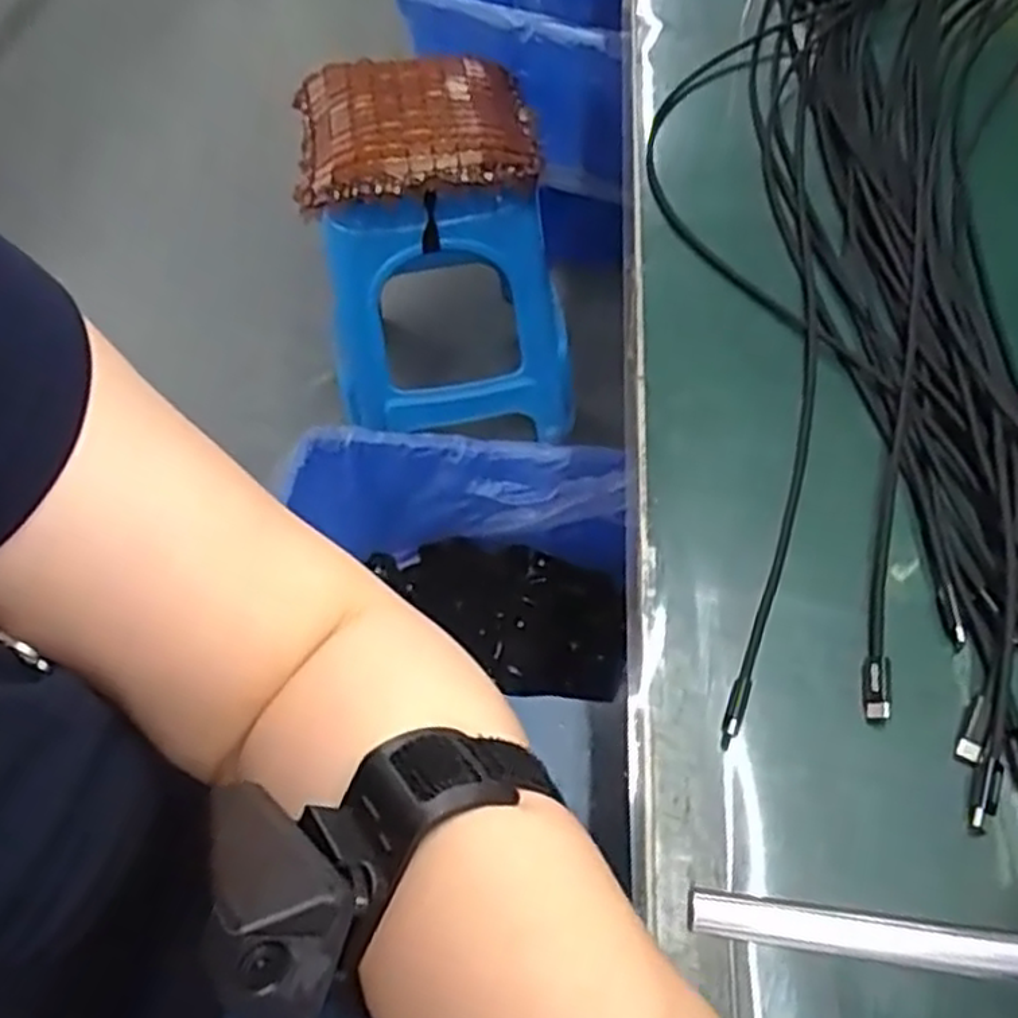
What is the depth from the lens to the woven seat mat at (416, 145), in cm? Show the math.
Opposite edges: (300, 147), (532, 117)
Real size across the view ≈ 28.6 cm
Size in pixels = √((532 − 300)² + (147 − 117)²) = 234 px
Focal length ≈ 870 px
Distance from the camera = focal length × real size / size in pixels = 870 × 28.6 / 234 = 106.3 cm
